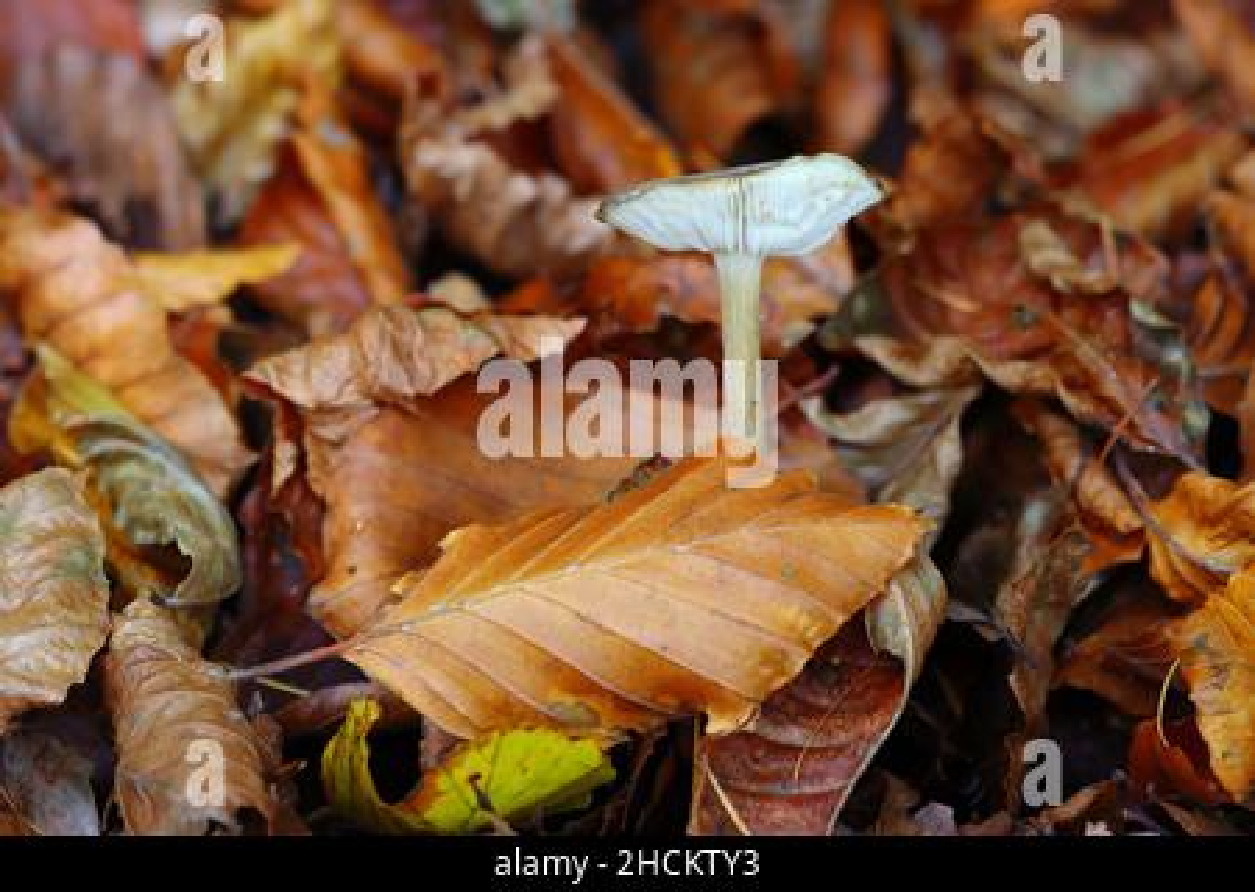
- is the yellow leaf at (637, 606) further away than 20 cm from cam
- yes
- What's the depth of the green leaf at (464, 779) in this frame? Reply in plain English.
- 30.7 cm, roughly.
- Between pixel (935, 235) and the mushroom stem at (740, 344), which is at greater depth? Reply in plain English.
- That's pixel (935, 235).
